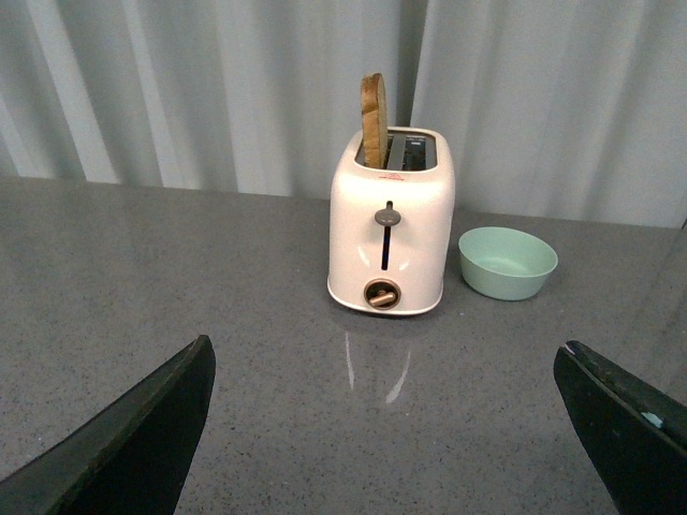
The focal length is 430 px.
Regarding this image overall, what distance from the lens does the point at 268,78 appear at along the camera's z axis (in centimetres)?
66.2

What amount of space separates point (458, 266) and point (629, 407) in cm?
51.7

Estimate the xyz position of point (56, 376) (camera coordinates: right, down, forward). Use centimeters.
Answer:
(-27.5, 10.8, 40.6)

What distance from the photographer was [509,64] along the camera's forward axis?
0.613 metres

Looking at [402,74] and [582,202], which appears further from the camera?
[582,202]

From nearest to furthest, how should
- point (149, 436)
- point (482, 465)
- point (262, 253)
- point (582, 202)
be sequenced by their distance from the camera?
1. point (149, 436)
2. point (482, 465)
3. point (262, 253)
4. point (582, 202)

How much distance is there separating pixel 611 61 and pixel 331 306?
20.70 inches

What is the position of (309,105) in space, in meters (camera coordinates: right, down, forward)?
(-0.055, -0.259, 0.700)

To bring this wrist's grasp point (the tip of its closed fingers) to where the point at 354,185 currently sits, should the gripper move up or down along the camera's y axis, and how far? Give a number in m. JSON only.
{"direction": "up", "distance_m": 0.096}

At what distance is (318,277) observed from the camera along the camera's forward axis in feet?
1.821

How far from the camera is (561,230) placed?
2.278ft

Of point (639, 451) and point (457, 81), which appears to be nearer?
point (639, 451)

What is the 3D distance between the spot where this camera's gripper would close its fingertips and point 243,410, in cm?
30.8

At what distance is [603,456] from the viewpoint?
3.35 inches

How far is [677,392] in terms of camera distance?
40.0 cm

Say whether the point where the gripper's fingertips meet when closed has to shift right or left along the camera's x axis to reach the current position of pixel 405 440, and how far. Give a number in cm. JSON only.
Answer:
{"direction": "right", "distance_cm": 4.2}

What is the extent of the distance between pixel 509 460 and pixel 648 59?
589mm

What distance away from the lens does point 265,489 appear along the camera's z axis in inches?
12.34

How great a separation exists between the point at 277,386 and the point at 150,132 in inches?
22.23

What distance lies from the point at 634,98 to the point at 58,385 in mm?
810

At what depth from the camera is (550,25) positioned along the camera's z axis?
0.574 metres

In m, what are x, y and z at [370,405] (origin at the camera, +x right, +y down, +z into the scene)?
(0.025, 0.126, 0.382)

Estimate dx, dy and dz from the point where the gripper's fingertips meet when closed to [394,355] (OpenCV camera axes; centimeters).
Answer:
(4.3, 7.2, 33.4)

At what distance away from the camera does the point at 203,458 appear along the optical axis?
33.4cm

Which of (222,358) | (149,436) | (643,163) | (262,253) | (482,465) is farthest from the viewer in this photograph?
(643,163)

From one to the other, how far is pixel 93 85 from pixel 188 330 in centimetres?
51.4
